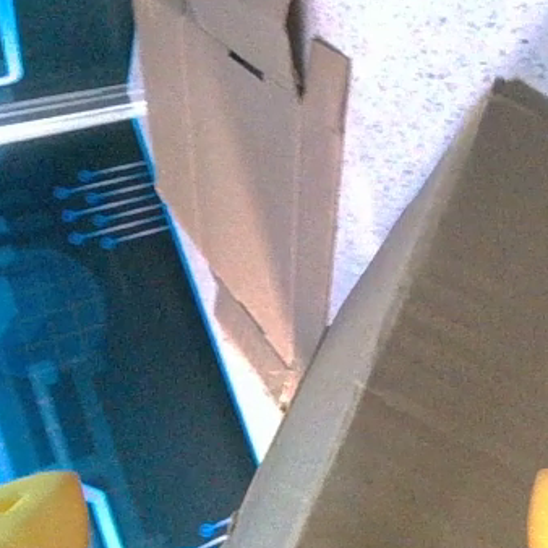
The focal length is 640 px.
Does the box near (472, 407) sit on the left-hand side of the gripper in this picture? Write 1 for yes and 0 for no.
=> 0
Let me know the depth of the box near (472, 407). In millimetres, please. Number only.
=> 136
